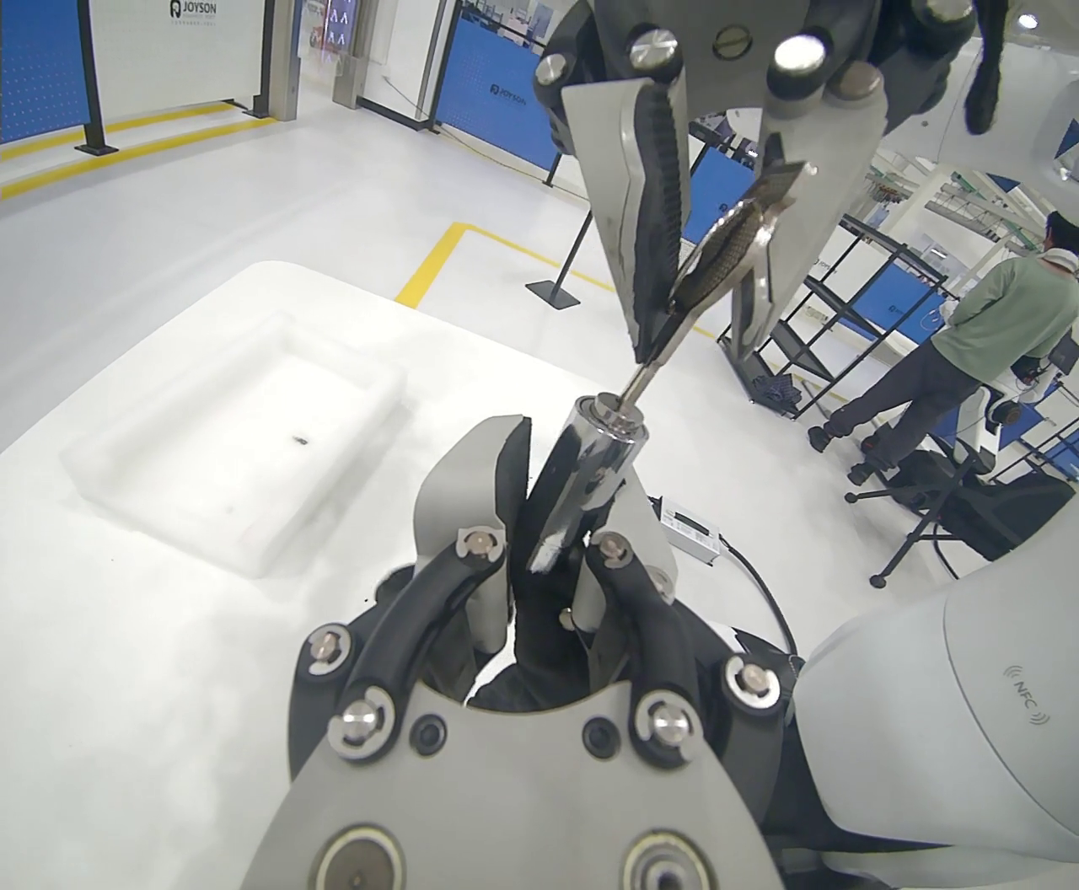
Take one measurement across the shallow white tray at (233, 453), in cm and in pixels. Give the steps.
True span ≈ 16.8 cm
Edges: (173, 380), (324, 497)
Span in pixels = √((324 - 173)² + (497 - 380)²) = 191 px
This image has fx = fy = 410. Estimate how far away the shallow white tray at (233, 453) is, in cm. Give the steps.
Depth = focal length × true span / span in pixels = 410 × 16.8 / 191 = 36.1 cm
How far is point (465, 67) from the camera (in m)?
3.902
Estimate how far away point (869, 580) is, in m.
1.753
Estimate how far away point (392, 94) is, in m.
3.871
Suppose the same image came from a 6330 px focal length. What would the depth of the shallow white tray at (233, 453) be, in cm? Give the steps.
Depth = focal length × true span / span in pixels = 6330 × 16.8 / 191 = 556.8 cm
